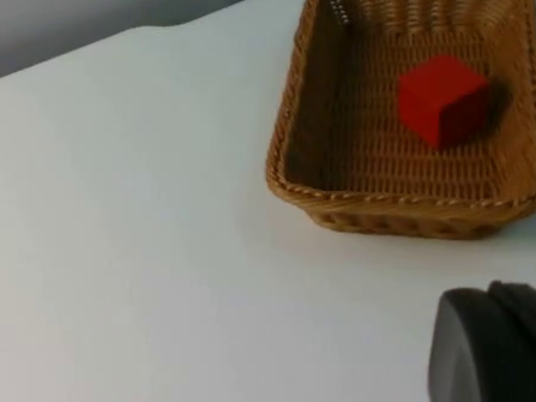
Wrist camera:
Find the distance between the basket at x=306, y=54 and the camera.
64.1cm

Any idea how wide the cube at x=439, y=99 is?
7.5cm

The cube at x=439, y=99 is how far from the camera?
57.9cm

